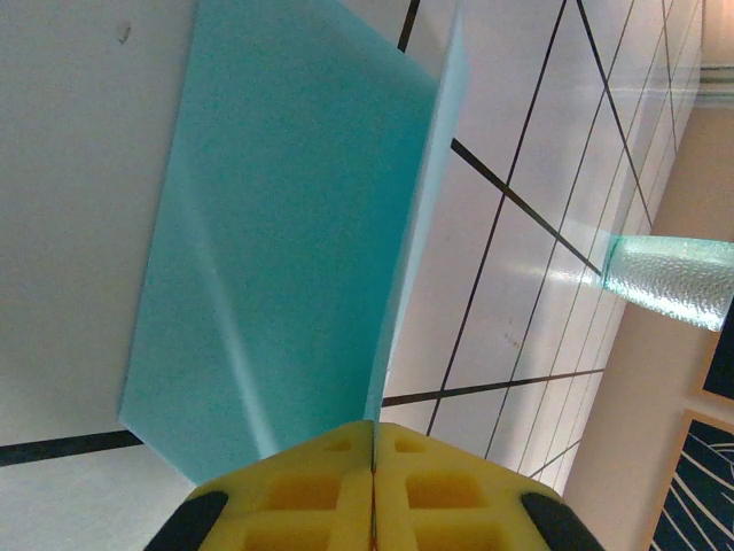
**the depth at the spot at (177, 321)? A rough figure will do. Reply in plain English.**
The distance between the lens and the spot at (177, 321) is 10 cm.

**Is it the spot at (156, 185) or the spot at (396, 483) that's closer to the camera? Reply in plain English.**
Out of the spot at (156, 185) and the spot at (396, 483), closest to the camera is the spot at (396, 483).

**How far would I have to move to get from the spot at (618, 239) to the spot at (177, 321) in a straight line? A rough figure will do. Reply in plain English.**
In the real scene, the spot at (618, 239) and the spot at (177, 321) are separated by 44 cm, point to point.

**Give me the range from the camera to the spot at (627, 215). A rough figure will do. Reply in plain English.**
By my estimate, the spot at (627, 215) is 45 cm from the camera.

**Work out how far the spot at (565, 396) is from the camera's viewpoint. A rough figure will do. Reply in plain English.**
Relative to the camera, the spot at (565, 396) sits at a depth of 45 cm.

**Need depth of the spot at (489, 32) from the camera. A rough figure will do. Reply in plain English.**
In this image, the depth of the spot at (489, 32) is roughly 16 cm.

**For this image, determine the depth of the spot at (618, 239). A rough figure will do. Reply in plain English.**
In this image, the depth of the spot at (618, 239) is roughly 43 cm.

